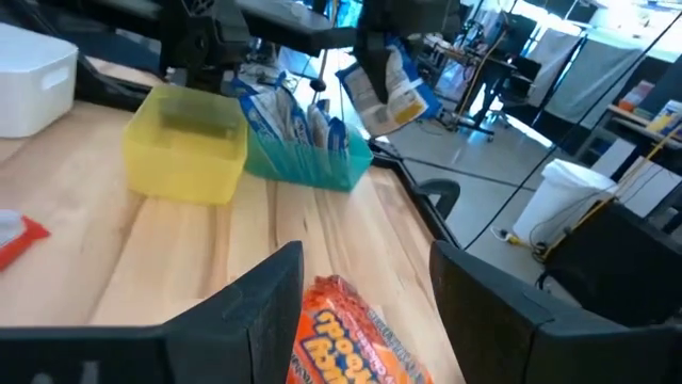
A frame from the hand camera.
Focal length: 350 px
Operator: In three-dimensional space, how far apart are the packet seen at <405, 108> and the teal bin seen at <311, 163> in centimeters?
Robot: 15.0
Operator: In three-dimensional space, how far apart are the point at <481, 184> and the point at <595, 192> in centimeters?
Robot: 109.9
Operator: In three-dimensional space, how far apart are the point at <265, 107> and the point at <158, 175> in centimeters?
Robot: 15.7
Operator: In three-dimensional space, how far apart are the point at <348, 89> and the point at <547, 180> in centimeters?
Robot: 233.4
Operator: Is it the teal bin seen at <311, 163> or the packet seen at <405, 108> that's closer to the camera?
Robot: packet
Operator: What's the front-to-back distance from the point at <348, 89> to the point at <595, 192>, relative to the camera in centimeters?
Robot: 167.9
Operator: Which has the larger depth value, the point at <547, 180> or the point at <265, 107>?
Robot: point at <547, 180>
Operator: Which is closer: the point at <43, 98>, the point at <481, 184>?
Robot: point at <43, 98>
